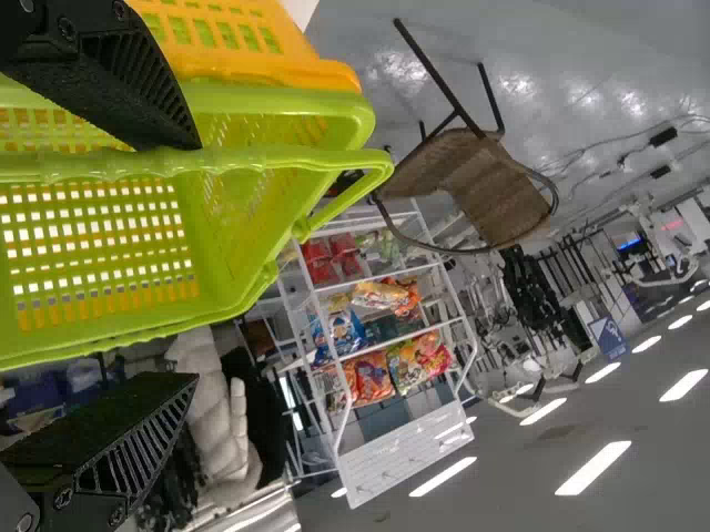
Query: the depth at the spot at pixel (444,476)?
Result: 6.25 m
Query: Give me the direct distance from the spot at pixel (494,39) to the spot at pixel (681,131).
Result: 3.19 m
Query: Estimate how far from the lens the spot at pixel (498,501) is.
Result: 4.72 m
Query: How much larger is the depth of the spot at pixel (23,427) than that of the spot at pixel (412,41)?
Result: 2.22 m
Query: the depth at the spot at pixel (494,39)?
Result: 1.71 m
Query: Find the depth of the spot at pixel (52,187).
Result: 0.44 m
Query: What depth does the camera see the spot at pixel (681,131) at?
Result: 3.84 m
